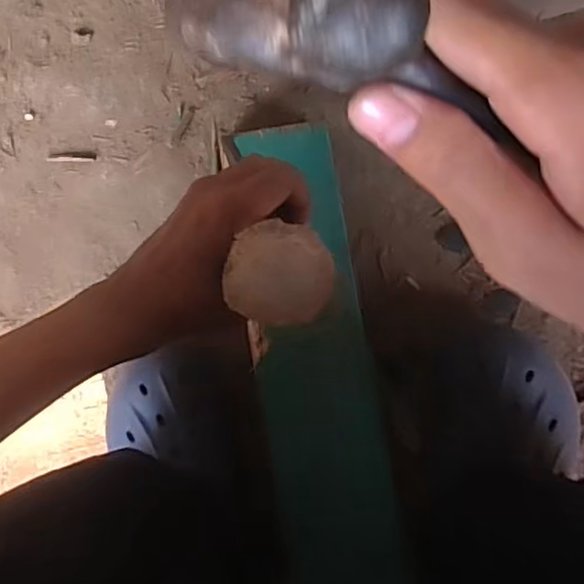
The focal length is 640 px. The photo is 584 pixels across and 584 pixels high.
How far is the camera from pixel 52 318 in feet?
1.076

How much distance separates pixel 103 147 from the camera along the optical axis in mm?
581

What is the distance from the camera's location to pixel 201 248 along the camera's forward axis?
0.329 meters

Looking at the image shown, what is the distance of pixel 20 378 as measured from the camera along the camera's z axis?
1.039 ft

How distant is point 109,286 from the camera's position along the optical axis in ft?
1.112

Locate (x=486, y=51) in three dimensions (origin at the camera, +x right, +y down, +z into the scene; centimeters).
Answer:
(4.4, -5.6, 14.7)

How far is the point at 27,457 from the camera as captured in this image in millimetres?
621

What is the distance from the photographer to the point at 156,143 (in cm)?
58.3

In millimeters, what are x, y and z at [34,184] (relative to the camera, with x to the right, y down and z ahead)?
(-254, -104, 585)

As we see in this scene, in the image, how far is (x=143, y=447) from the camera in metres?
0.566

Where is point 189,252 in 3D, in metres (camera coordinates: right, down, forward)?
(-0.055, -0.022, 0.331)

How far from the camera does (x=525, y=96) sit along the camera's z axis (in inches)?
5.81
